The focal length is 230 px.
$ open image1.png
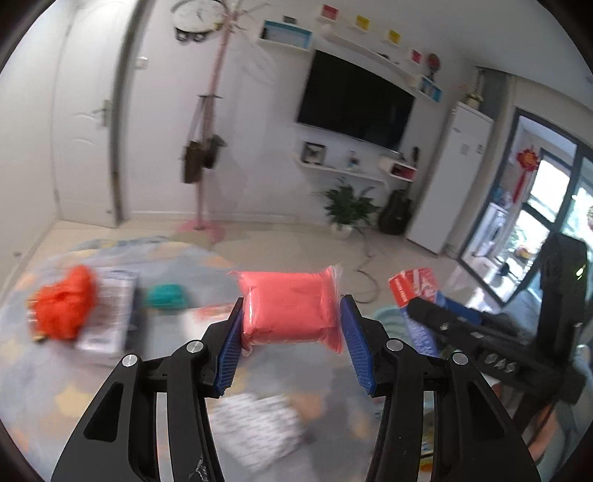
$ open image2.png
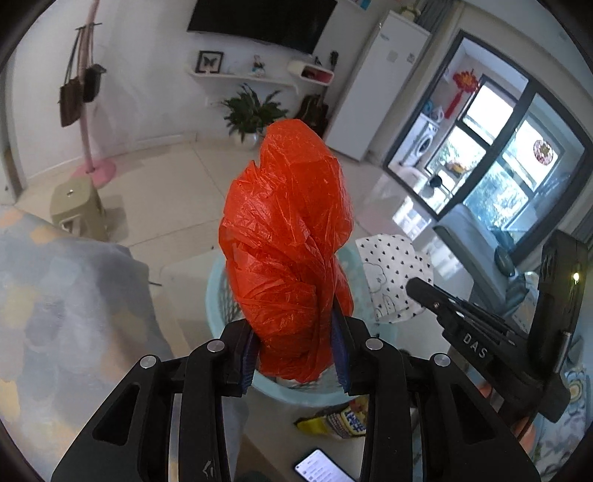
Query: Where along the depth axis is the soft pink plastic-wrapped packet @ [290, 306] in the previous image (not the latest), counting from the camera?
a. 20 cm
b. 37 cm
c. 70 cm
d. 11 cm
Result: d
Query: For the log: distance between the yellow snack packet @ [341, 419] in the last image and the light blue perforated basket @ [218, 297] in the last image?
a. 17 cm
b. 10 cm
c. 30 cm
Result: c
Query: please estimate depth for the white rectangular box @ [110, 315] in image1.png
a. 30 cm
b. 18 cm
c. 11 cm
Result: b
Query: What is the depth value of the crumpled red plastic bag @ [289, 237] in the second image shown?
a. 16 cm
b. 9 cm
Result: b
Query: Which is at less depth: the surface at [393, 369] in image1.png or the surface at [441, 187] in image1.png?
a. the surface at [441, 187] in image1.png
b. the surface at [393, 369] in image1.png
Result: b
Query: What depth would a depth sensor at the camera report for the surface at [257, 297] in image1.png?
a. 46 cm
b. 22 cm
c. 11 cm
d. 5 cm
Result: c
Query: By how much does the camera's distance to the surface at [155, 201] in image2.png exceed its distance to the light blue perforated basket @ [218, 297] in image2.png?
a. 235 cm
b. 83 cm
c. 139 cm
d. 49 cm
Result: b
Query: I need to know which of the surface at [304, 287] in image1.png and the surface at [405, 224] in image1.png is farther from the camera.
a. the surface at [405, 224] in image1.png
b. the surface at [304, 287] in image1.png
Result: a
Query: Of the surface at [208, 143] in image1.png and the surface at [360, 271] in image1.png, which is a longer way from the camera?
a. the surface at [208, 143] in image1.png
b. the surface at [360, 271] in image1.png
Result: b
